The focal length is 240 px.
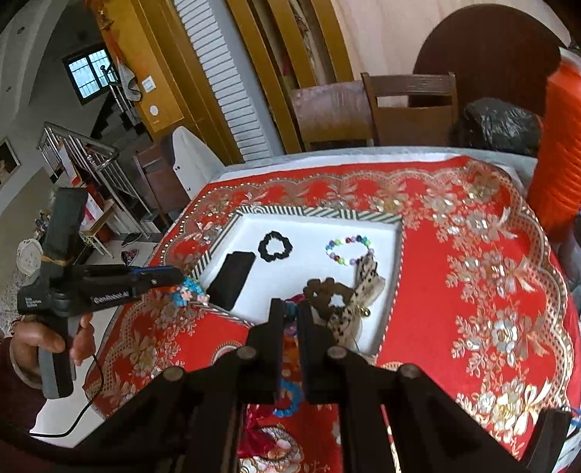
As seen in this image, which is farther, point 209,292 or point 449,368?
point 209,292

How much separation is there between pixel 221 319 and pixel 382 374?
1.078 feet

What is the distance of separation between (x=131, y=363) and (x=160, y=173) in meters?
1.046

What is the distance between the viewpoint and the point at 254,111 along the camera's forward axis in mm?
1096

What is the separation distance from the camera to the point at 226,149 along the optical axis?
1.281 metres

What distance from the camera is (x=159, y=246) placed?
56.6cm

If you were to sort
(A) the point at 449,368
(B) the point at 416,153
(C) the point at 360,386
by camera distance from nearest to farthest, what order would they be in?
(C) the point at 360,386
(A) the point at 449,368
(B) the point at 416,153

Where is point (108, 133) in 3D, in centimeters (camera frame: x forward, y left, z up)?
(273.7, 295.2, 172.8)

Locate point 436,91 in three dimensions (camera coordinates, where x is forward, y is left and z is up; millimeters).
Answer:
(663, -574, 574)

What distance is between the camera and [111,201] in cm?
207.9

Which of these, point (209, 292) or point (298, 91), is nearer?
point (209, 292)

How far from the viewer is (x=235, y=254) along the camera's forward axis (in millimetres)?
415

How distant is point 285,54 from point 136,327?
1273 mm

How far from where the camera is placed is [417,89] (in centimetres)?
68.9

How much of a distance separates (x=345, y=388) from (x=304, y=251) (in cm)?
34.3

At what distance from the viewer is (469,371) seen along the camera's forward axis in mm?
188

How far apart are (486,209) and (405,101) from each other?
2.713ft

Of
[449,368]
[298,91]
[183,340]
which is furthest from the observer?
[298,91]

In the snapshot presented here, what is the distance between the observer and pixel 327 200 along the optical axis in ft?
1.607

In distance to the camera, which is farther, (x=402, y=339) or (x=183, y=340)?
(x=183, y=340)

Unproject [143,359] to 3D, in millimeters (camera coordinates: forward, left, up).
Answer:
(326, 268, -222)

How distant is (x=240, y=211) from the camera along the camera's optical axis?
501mm

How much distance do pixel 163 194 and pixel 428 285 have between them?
1292 mm
